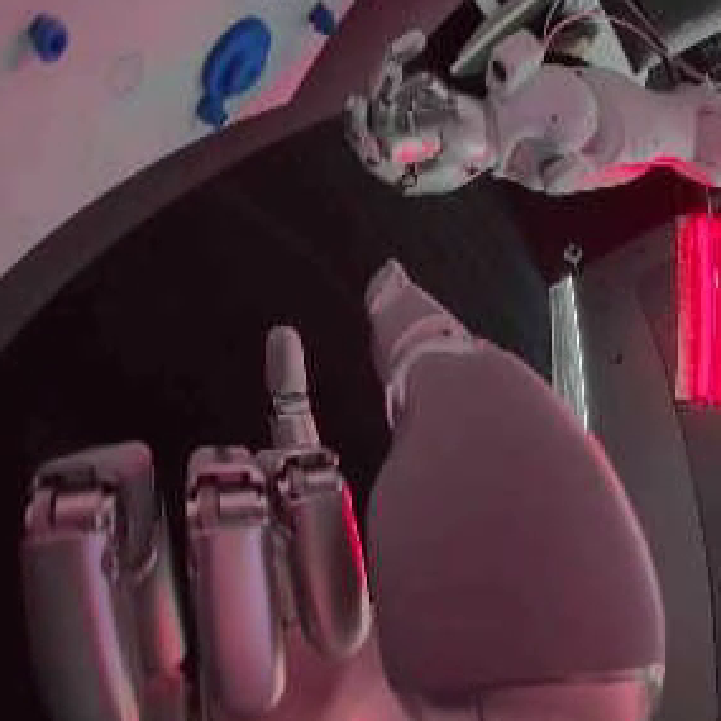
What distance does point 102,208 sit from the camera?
9.04 inches

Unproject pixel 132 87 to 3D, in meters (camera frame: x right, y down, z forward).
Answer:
(-0.138, -0.138, 0.160)

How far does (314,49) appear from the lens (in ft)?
1.046

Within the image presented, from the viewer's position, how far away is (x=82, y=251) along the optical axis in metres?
0.237

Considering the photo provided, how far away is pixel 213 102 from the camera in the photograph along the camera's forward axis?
0.236 metres

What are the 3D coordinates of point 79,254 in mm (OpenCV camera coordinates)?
(-243, -82, 236)

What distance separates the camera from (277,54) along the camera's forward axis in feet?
0.891

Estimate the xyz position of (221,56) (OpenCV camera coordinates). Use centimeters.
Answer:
(-9.9, -17.6, 20.0)

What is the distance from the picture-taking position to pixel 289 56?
29.4cm

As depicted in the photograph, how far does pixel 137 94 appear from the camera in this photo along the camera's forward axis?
0.553 ft

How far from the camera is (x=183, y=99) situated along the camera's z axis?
8.44 inches

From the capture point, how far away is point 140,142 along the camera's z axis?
20.6cm
